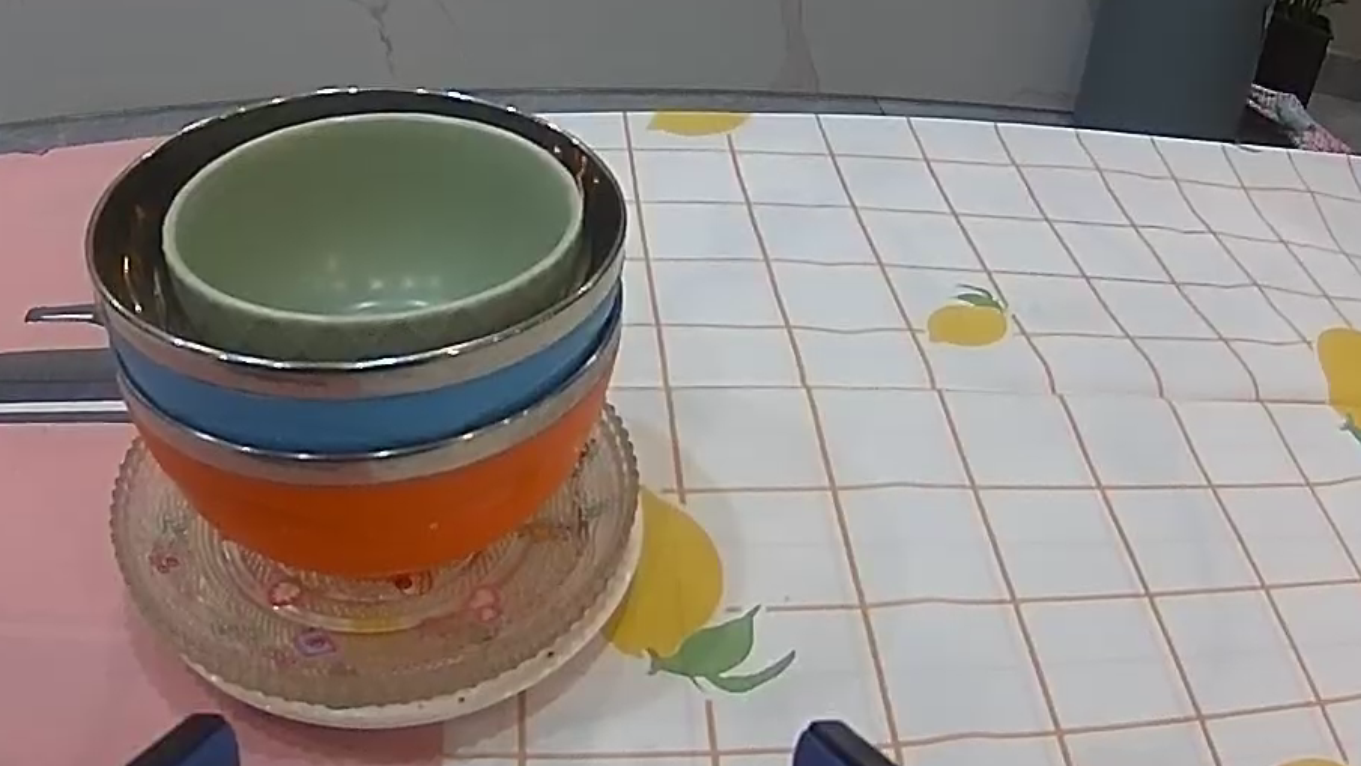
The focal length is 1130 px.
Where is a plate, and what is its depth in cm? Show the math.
Location: (432, 647)
Opposite edges: (130, 595), (636, 557)
Size in pixels = √((636 - 130)² + (595 - 557)²) = 507 px
True size ≈ 13.6 cm
Distance from the camera = focal length × true size / size in pixels = 1130 × 13.6 / 507 = 30.3 cm
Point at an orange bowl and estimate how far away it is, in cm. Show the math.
Location: (406, 510)
Opposite edges: (180, 488), (585, 442)
Size in pixels = √((585 - 180)² + (488 - 442)²) = 408 px
True size ≈ 9.4 cm
Distance from the camera = focal length × true size / size in pixels = 1130 × 9.4 / 408 = 26.0 cm
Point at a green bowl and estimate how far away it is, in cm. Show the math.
Location: (357, 232)
Opposite edges: (164, 253), (581, 218)
Size in pixels = √((581 - 164)² + (253 - 218)²) = 418 px
True size ≈ 9.5 cm
Distance from the camera = focal length × true size / size in pixels = 1130 × 9.5 / 418 = 25.7 cm
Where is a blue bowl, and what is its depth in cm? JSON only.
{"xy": [290, 423], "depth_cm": 22.9}
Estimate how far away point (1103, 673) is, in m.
0.295
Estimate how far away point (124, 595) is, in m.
0.319
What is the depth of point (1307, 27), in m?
1.373
